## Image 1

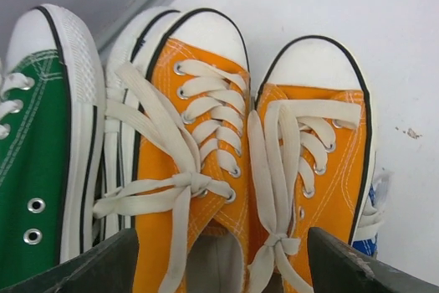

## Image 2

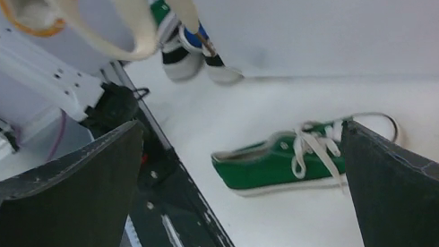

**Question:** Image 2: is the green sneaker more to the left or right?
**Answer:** right

